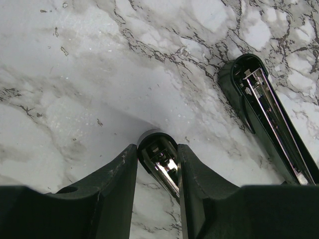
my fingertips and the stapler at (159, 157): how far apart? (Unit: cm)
0.9
